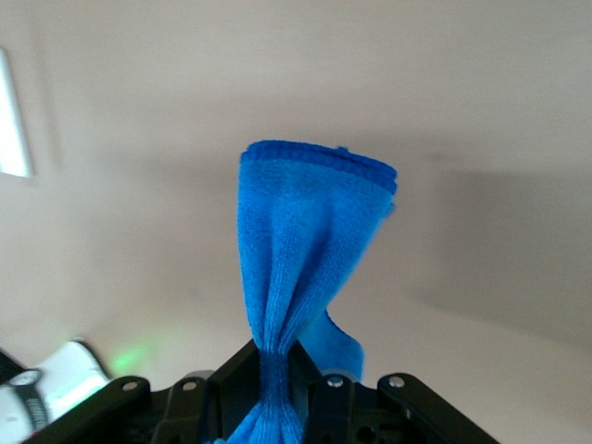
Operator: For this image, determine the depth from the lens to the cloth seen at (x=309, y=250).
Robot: 13.6 cm
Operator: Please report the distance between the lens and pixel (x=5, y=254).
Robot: 93.9 cm
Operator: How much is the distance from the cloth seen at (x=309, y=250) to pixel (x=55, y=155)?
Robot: 71.4 cm
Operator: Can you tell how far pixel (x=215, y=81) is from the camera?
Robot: 42.0 cm
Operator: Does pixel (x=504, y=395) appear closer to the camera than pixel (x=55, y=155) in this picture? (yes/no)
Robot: yes
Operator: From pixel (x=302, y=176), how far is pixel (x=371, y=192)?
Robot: 2.6 cm
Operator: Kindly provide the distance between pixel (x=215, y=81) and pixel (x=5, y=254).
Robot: 89.1 cm
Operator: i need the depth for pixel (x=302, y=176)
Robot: 13.4 cm
